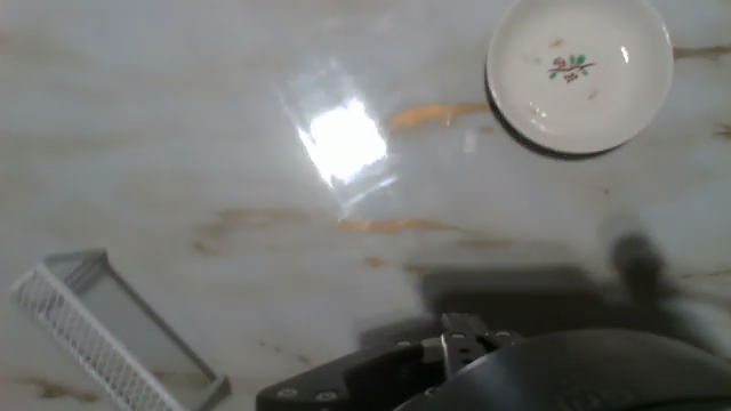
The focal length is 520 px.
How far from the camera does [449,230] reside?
31.4cm

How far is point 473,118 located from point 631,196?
105 millimetres

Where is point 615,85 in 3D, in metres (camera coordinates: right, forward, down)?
(0.144, 0.308, -0.073)

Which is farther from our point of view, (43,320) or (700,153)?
(700,153)

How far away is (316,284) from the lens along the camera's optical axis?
317 millimetres

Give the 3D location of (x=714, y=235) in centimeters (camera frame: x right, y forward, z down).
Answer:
(20.3, 30.9, 1.7)

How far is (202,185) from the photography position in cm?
31.9

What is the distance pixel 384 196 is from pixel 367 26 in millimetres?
103

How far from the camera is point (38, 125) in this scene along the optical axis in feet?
1.055

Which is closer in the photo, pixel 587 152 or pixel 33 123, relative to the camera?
pixel 587 152

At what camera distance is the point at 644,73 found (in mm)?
305

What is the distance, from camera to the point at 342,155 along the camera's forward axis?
1.036ft

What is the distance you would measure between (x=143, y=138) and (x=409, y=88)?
16.6cm

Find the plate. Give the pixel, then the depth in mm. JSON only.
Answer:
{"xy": [579, 70], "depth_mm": 309}

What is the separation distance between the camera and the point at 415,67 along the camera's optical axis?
0.313 metres

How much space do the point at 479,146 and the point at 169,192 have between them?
0.192 meters

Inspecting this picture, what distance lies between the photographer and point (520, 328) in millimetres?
314
